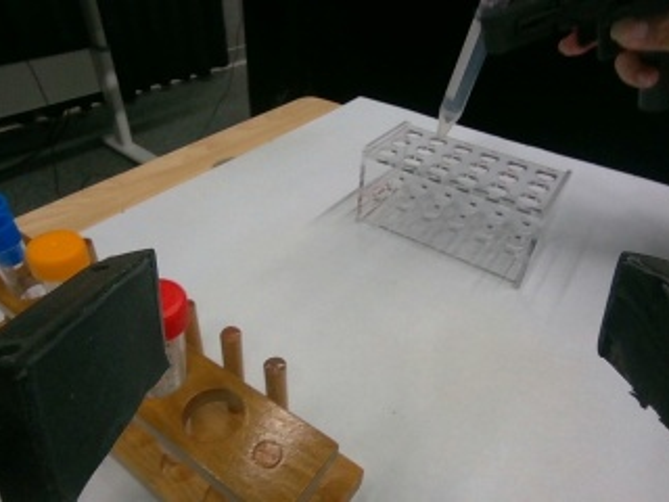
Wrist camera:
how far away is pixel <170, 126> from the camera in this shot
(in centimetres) Approximately 202.8 cm.
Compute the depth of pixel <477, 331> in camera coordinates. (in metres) It's 0.322 m away.
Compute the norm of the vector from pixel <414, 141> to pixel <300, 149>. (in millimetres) Roughly 174 mm.
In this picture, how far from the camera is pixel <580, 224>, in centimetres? 43.4 cm.
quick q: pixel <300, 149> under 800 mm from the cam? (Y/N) Y
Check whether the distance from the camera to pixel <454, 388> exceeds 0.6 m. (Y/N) N
